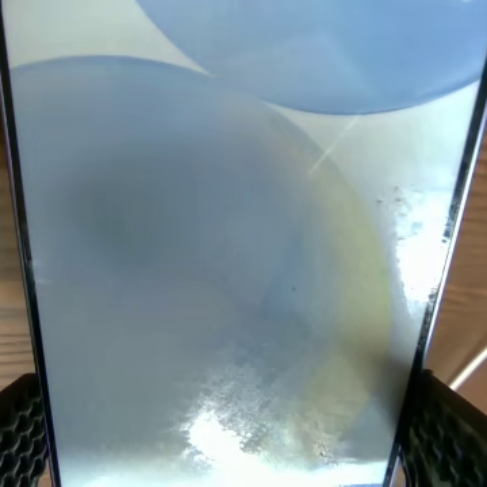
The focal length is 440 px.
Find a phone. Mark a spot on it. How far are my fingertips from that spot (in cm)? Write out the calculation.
Where the fingertips would meet: pixel (209, 399), depth ≈ 9.5 cm
Phone: pixel (244, 134), depth ≈ 6.4 cm
Forward = object depth - fingertip depth = 6.4 - 9.5 = -3.1 cm
Right of the fingertips ≈ 0.5 cm
Down from the fingertips ≈ -5.0 cm
Distance = √(forward² + right² + down²) = √((-3.1)² + 0.5² + (-5.0)²) = 5.9 cm
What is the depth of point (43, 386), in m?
0.082
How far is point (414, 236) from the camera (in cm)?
7.2
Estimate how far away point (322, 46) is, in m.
0.060
